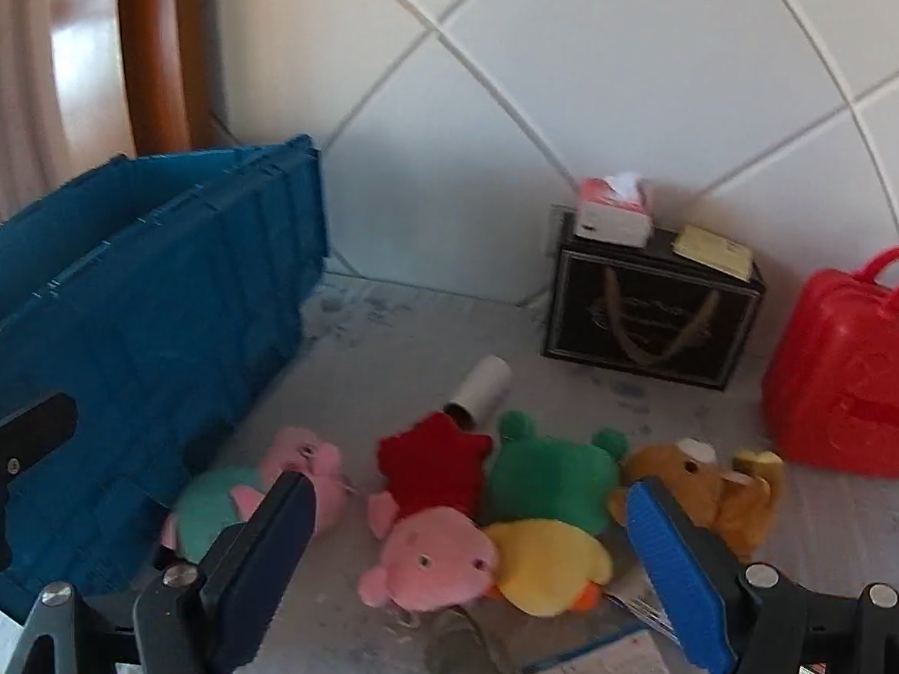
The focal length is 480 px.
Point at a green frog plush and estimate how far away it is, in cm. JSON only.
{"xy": [553, 479], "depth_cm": 38.4}
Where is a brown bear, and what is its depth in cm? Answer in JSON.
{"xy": [708, 486], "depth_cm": 37.3}
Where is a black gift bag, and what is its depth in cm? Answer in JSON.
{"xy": [654, 309], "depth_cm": 57.3}
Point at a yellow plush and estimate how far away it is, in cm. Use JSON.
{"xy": [546, 564], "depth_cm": 33.6}
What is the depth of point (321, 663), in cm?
32.8
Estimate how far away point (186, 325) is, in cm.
36.0
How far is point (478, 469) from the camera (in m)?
0.428
